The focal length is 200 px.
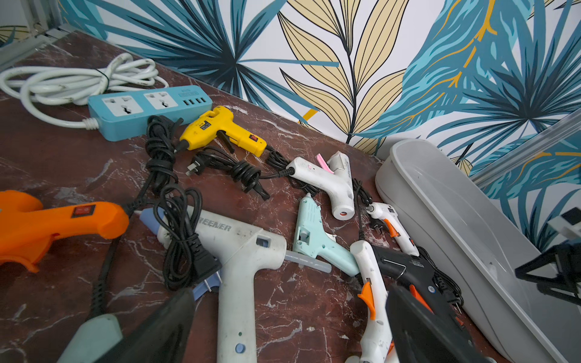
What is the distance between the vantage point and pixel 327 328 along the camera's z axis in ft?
0.85

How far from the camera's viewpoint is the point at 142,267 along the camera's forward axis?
0.684 ft

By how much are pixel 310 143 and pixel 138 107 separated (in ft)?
1.07

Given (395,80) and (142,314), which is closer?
(142,314)

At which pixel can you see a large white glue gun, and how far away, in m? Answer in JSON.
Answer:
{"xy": [238, 251], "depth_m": 0.225}

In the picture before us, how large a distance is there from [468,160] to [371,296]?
2.254ft

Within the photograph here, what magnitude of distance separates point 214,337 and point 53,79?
0.35m

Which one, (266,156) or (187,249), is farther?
(266,156)

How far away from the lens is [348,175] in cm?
39.9

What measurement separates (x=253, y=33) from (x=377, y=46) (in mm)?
258

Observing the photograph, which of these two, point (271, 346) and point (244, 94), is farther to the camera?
point (244, 94)

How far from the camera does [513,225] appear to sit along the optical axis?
0.53m

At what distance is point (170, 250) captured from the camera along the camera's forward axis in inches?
7.54

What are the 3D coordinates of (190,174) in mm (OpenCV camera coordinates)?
(-142, -8, 290)

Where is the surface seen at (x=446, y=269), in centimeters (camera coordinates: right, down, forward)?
(29.9, 15.9, 38.9)

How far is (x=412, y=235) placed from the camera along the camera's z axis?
42.9 centimetres

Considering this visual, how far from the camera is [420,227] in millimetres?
410

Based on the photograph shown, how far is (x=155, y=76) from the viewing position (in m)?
0.35
